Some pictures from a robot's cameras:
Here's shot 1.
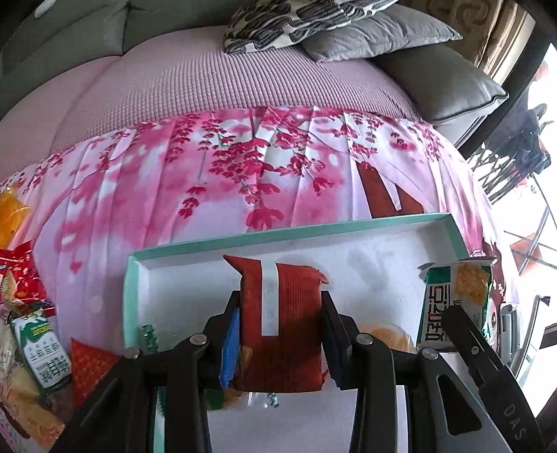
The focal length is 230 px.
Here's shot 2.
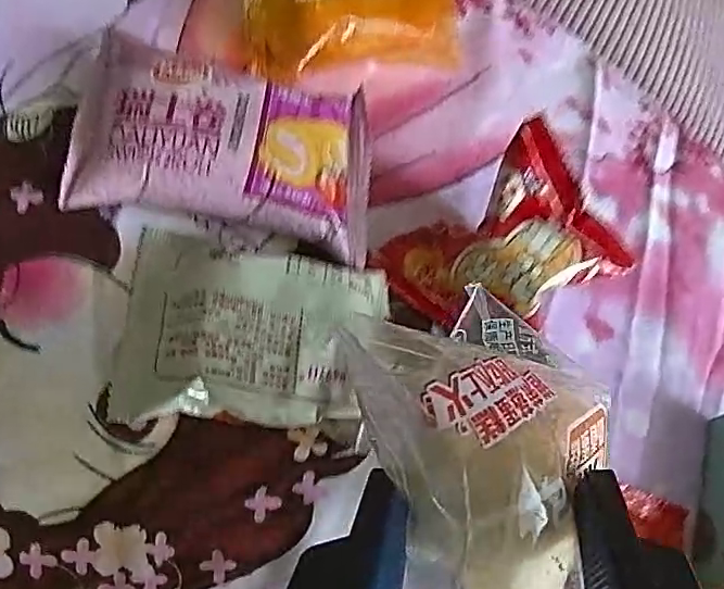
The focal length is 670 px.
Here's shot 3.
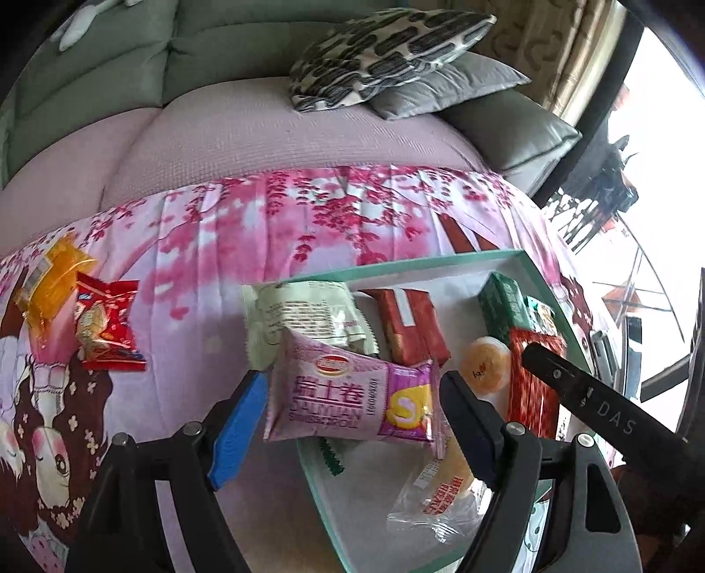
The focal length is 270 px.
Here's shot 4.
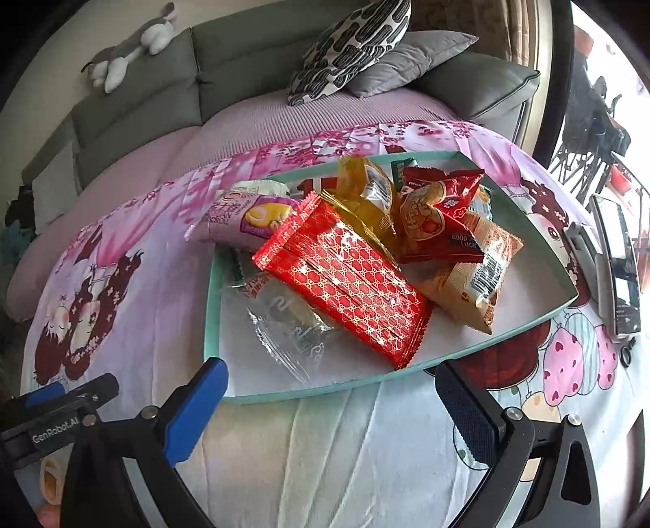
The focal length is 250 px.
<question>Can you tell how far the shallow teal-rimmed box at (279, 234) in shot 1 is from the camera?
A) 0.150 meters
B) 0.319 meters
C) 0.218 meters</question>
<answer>A</answer>
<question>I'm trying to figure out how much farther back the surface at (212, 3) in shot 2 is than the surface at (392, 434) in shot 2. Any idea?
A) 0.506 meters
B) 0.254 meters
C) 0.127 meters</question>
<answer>C</answer>
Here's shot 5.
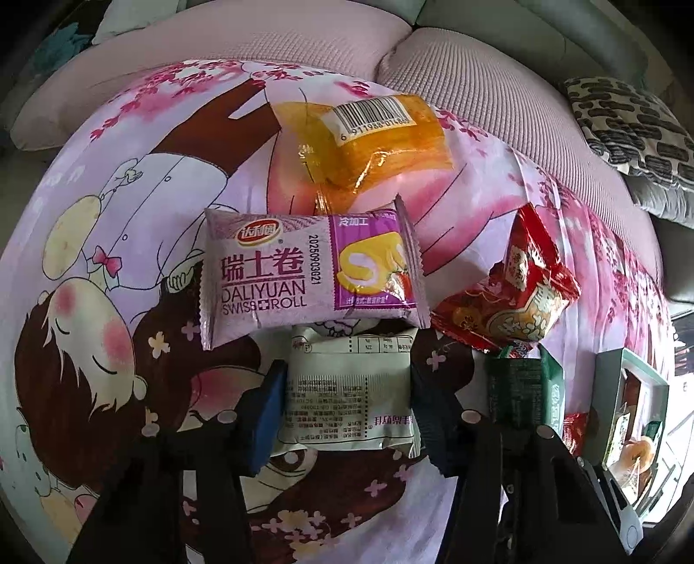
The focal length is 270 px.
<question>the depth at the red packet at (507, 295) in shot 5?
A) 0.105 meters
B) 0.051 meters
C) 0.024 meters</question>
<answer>A</answer>
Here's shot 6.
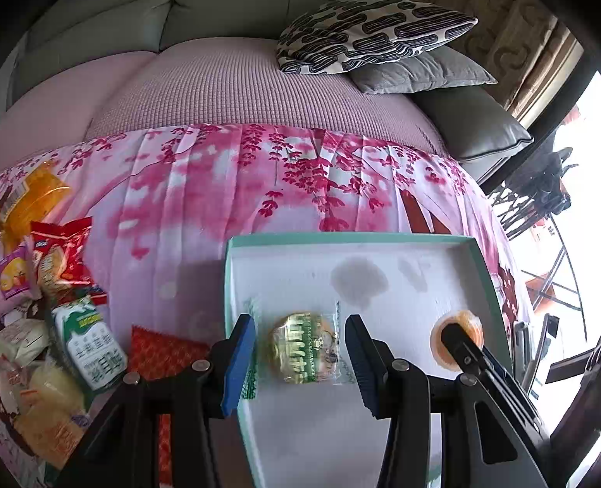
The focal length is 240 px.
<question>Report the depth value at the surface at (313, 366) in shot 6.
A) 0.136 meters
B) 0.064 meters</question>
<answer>A</answer>
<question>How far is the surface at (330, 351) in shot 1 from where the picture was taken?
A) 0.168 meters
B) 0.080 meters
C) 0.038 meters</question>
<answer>B</answer>
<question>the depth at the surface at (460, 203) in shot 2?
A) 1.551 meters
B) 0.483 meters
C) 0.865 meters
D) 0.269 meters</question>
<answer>D</answer>
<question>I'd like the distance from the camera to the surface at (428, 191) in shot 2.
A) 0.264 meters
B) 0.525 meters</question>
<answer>A</answer>
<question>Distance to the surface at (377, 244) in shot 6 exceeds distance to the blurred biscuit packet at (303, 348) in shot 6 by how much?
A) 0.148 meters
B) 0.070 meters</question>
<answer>B</answer>
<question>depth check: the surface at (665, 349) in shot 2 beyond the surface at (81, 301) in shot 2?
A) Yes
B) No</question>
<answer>A</answer>
